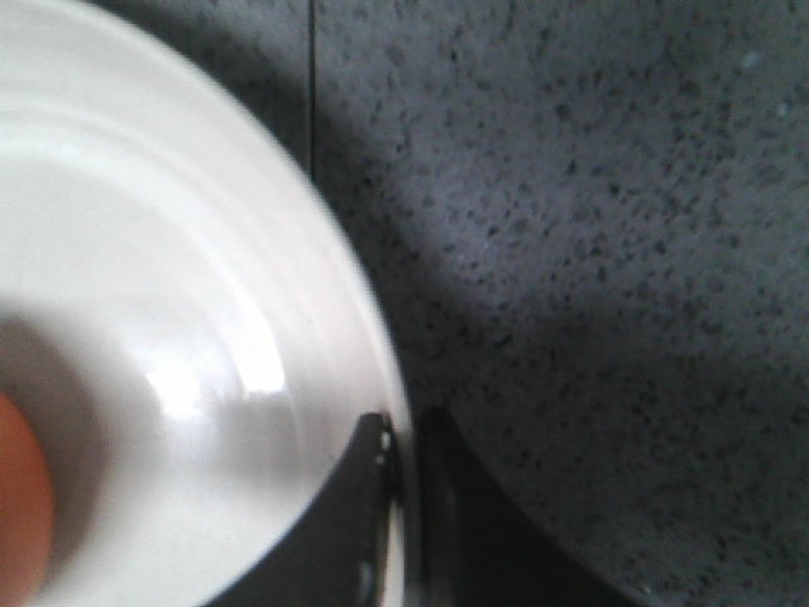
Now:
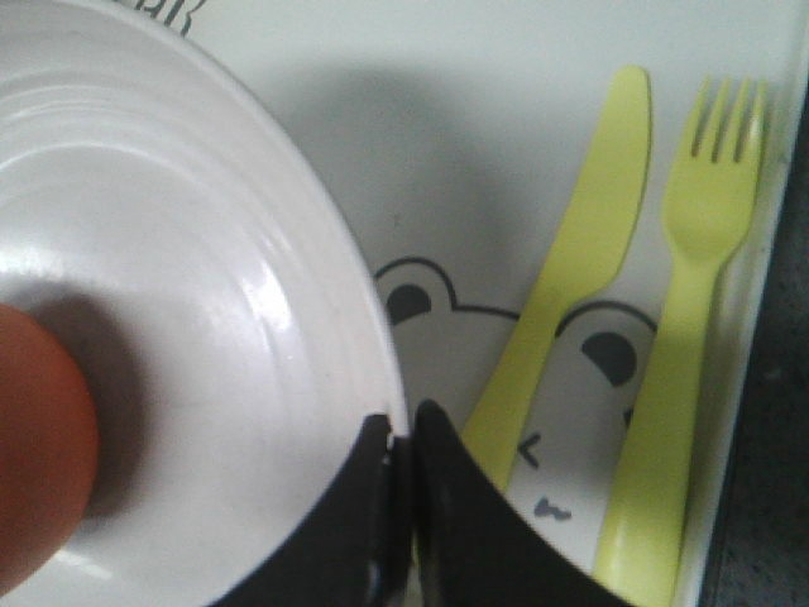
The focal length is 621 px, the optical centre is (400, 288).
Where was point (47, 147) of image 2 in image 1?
out of view
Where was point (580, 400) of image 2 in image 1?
out of view
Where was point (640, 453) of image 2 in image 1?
out of view
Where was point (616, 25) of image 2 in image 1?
out of view
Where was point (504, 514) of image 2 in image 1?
on the gripper
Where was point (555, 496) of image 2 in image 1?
out of view
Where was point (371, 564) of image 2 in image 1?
on the gripper
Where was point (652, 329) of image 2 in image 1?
out of view
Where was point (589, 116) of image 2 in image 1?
out of view
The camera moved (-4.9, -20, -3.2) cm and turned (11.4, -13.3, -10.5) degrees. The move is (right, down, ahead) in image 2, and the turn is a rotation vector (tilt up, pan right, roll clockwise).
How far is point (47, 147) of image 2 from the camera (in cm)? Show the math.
Match in image 1: out of view, so can't triangulate
Depth by eye ≈ 14.8 cm
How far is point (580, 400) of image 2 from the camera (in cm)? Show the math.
Match in image 1: out of view, so can't triangulate
Depth by eye ≈ 19.9 cm
